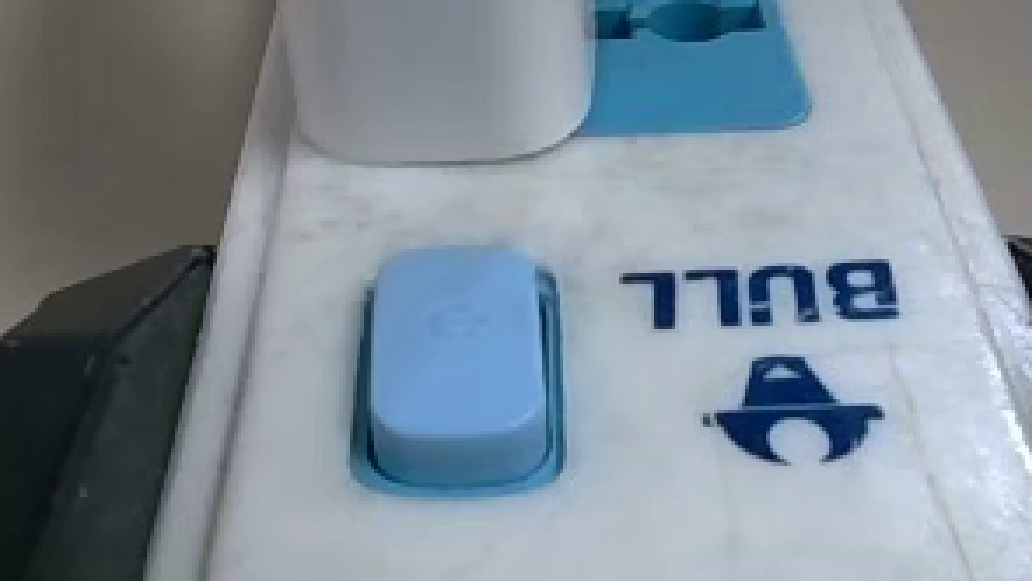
From this photo, how wide is the blue switch (millimetres)? Number only.
=> 12
